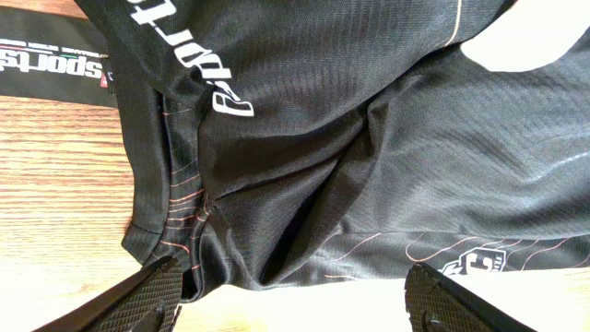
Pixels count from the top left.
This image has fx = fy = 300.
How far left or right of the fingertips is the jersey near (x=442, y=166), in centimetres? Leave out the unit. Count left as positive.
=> -6.0
